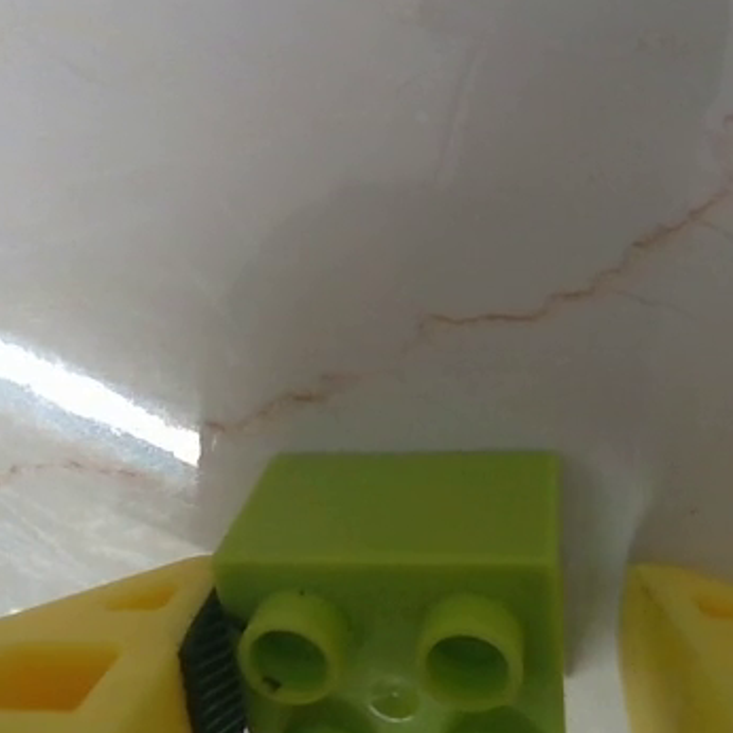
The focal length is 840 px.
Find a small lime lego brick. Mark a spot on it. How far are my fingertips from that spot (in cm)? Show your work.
Where the fingertips would meet: at (435, 596), depth ≈ 9.4 cm
Small lime lego brick: at (388, 579), depth ≈ 7.4 cm
Forward = object depth - fingertip depth = 7.4 - 9.4 = -2.0 cm
Right of the fingertips ≈ -0.5 cm
Down from the fingertips ≈ -0.9 cm
Straight-line distance = sqrt(forward^2 + right^2 + down^2) = sqrt((-2.0)^2 + (-0.5)^2 + (-0.9)^2) = 2.2 cm
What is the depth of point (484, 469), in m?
0.086
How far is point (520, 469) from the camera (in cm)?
8.5
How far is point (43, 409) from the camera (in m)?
0.096
